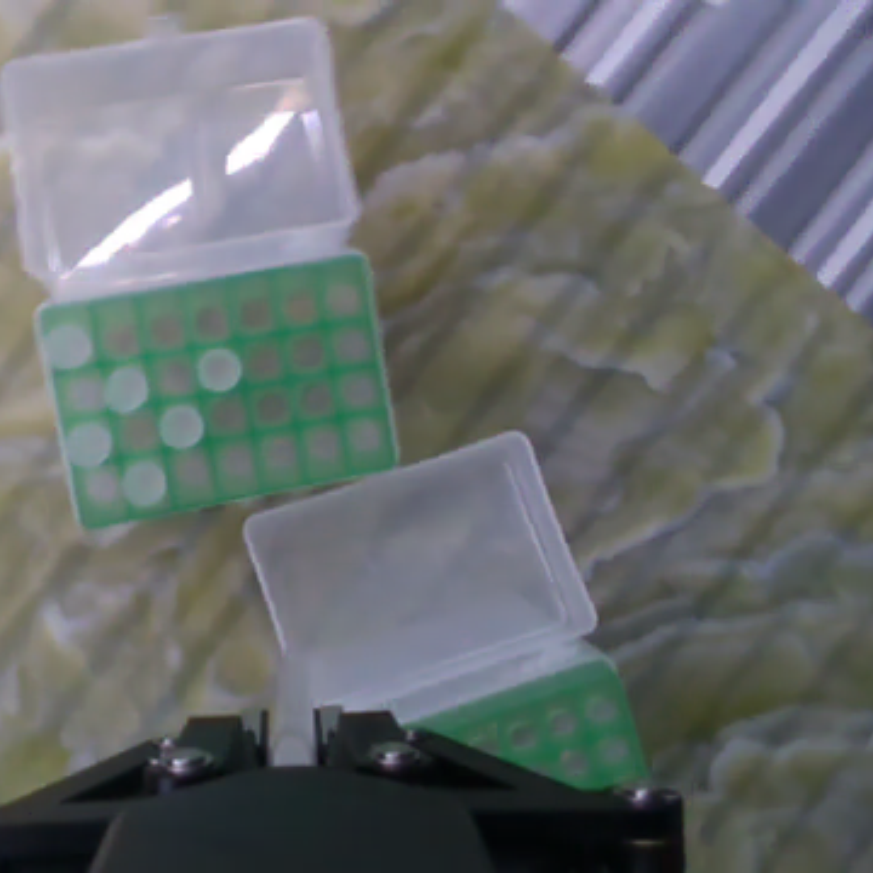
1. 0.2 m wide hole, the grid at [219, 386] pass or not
Yes.
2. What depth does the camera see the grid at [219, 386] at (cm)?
39.7 cm.
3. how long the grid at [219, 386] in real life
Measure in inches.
4.8 in.
